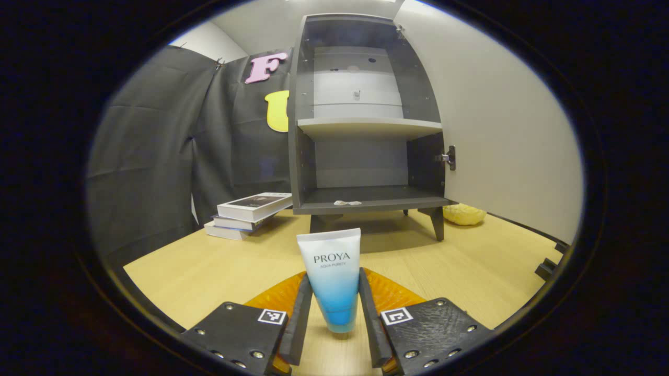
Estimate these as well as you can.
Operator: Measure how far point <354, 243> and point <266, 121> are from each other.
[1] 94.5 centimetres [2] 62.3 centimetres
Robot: 1
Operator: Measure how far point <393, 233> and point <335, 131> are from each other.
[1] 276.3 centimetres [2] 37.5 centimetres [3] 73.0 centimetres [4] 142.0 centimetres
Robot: 2
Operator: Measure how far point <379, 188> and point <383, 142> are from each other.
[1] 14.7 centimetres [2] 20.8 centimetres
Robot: 2
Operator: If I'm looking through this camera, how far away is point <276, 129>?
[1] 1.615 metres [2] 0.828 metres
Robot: 2
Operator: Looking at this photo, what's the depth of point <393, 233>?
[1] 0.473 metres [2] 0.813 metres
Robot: 1
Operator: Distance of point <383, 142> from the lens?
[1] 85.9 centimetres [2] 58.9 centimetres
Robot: 2
